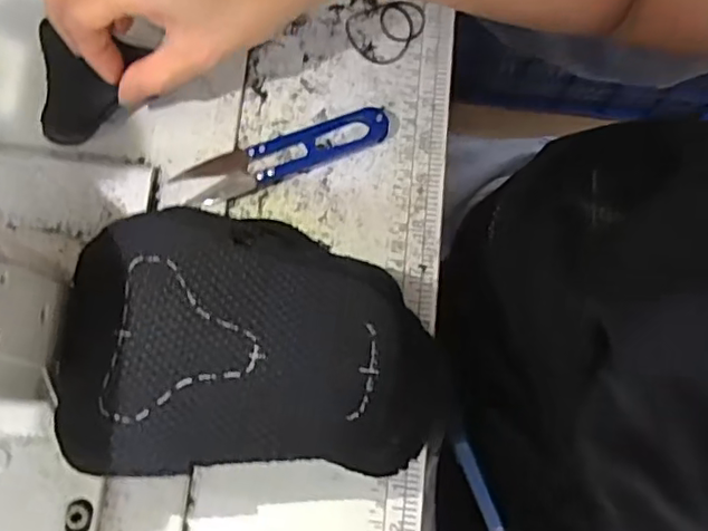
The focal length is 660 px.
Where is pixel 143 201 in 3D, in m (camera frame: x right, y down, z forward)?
(-0.109, -0.033, 0.342)

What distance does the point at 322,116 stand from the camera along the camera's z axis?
37.2 cm

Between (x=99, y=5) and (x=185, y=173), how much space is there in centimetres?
10.2

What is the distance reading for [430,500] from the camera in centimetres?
48.4

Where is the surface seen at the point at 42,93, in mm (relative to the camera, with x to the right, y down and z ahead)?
(-168, -93, 356)

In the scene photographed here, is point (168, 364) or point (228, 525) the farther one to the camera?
point (228, 525)

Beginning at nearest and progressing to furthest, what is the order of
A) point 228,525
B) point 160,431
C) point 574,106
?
1. point 160,431
2. point 228,525
3. point 574,106

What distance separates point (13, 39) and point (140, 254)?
16.9 centimetres

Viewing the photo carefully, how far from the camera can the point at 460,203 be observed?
0.541 metres

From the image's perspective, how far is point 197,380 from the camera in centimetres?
27.9

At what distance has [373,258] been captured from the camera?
35.3 cm

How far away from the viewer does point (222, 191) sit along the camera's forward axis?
356 mm

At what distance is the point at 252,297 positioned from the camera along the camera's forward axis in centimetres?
28.8

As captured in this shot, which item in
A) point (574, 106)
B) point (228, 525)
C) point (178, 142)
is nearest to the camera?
point (228, 525)

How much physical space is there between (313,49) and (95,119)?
5.09 inches

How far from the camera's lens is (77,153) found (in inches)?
13.78

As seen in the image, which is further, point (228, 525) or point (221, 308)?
point (228, 525)

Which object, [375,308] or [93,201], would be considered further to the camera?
[93,201]

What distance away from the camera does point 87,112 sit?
0.328m

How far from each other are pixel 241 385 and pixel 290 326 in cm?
3.3

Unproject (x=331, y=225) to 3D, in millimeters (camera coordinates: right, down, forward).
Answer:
(-12, -22, 358)

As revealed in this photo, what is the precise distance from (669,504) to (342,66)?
10.79 inches

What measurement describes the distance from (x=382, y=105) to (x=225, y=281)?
0.484 ft
